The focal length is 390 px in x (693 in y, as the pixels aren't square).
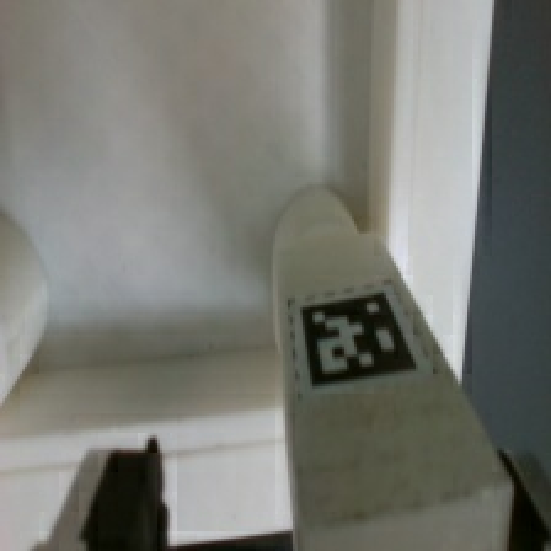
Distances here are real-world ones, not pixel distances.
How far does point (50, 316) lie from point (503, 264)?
0.18 meters

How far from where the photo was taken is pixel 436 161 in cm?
11.6

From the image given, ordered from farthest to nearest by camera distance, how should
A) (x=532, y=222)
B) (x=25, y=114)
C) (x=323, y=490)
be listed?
(x=532, y=222), (x=25, y=114), (x=323, y=490)

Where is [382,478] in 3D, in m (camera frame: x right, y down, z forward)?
(0.016, 0.019, 0.062)

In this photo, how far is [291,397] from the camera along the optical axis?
76mm

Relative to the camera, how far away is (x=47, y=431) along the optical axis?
131 millimetres

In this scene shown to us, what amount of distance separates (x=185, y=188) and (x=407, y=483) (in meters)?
0.10

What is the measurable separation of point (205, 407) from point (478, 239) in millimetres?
111

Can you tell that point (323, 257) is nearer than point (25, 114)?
Yes

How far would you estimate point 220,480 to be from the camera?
0.14 meters

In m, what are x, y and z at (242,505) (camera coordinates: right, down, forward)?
(-0.013, 0.047, 0.139)

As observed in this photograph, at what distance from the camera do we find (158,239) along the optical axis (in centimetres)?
14.5

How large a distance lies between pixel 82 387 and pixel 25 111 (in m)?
0.06

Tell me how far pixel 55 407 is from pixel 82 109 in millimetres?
60

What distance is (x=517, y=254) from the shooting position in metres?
0.16

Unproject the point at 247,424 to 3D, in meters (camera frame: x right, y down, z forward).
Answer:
(-0.011, 0.030, 0.134)

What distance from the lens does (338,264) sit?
0.345ft

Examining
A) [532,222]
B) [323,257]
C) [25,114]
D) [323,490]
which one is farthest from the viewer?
[532,222]

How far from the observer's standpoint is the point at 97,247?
0.14m

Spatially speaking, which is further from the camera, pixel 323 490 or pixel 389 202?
pixel 389 202

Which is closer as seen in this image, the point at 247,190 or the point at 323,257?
the point at 323,257

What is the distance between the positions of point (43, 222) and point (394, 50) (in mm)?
124

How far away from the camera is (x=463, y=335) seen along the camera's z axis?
0.423ft
